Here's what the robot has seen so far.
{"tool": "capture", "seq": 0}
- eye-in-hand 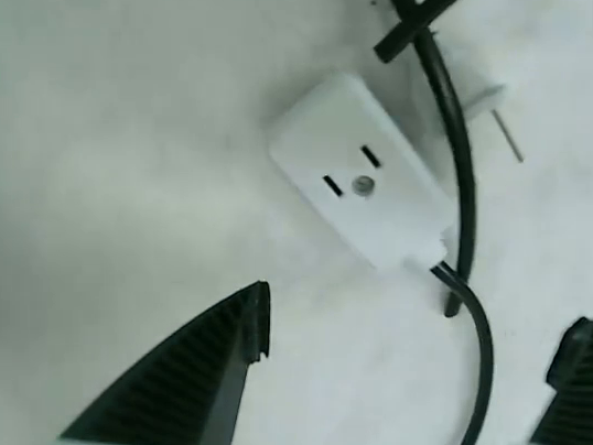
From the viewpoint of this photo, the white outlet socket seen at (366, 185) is 12.9 cm away.
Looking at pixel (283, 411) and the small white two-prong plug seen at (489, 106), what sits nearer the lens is the small white two-prong plug seen at (489, 106).
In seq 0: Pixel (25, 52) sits 13.5 cm from the camera.
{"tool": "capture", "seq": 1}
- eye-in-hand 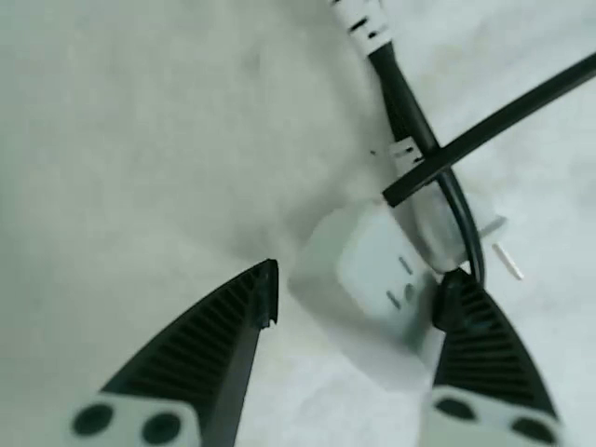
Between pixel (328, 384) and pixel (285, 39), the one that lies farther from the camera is pixel (328, 384).
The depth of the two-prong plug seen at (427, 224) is 11.2 cm.
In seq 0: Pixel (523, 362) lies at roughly 17.2 cm from the camera.
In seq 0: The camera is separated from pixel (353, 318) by 16.5 cm.
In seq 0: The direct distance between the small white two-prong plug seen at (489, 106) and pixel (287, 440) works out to 13.7 cm.
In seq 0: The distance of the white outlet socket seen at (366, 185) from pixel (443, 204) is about 2.1 cm.
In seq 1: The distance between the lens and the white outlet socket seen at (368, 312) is 10.0 cm.
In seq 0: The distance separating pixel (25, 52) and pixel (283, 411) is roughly 14.0 cm.
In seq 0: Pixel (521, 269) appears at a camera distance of 15.8 cm.
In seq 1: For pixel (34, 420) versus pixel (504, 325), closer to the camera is pixel (504, 325).
